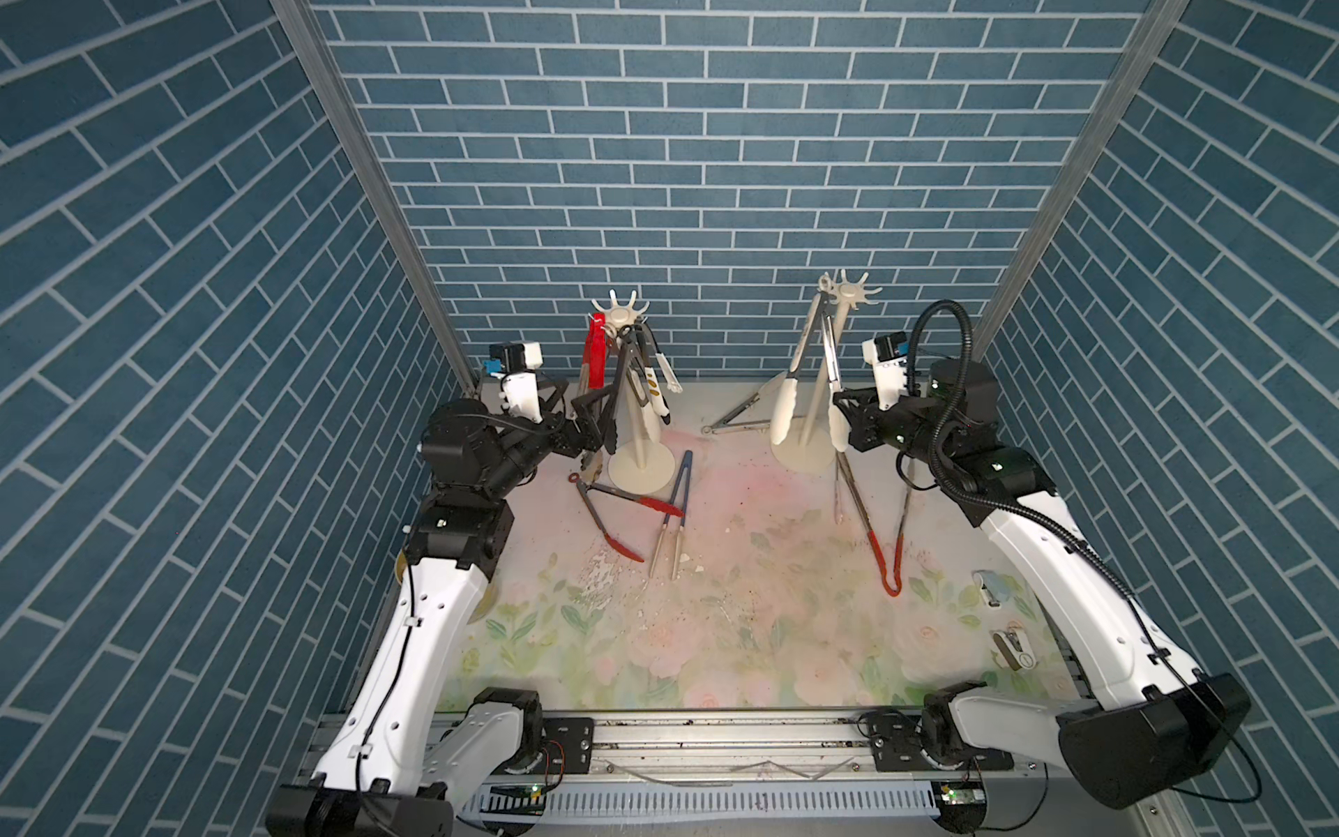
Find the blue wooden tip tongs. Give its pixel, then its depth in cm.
(687, 455), 108.1 cm
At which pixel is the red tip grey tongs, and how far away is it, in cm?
(661, 506), 99.9 cm
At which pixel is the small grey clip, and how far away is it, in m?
(1008, 650), 0.822 m
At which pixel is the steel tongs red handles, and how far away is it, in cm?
(895, 589), 90.2 cm
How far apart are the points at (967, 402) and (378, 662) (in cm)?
59.3
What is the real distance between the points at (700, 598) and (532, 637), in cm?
28.7
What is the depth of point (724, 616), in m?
0.879
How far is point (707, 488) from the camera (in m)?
1.043
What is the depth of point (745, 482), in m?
1.056
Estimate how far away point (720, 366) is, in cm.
124.5
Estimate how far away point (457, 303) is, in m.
1.104
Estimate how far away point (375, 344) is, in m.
0.919
